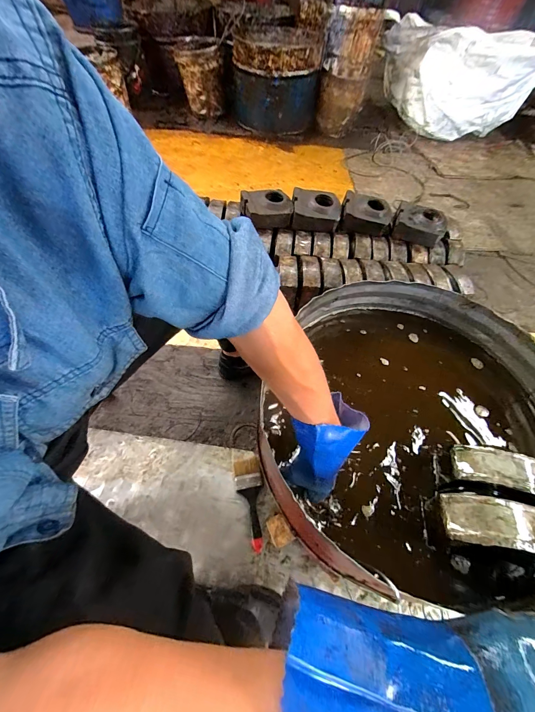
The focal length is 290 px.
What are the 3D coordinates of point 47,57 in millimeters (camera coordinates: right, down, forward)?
(-112, -153, 146)

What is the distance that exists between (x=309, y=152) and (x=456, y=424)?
6.489 feet

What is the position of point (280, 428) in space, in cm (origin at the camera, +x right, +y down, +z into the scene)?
(2.5, 13.6, 54.7)

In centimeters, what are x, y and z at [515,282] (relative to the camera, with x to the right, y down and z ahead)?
(115.6, -34.0, 131.6)

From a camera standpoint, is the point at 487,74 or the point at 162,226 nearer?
the point at 162,226

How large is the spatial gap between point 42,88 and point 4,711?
1.031 feet

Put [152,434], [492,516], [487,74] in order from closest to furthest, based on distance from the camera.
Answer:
[492,516] < [152,434] < [487,74]

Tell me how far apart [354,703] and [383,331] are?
67.2cm

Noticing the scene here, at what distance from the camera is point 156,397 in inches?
35.93

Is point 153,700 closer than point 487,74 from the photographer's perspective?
Yes

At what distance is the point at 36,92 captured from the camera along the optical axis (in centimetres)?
14.1

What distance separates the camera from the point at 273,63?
166.4 cm

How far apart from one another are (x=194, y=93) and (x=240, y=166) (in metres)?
0.793

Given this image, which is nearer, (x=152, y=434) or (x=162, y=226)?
(x=162, y=226)

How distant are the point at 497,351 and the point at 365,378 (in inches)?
12.48

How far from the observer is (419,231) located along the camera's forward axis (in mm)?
1102

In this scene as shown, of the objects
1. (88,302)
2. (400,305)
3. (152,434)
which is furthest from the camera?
(152,434)

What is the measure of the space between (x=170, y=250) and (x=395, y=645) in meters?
0.290

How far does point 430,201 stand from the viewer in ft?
5.713

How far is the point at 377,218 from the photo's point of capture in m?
1.112

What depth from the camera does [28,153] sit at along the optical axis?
0.151 meters

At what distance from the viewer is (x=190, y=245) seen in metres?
0.230

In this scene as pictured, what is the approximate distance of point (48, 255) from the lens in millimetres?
199
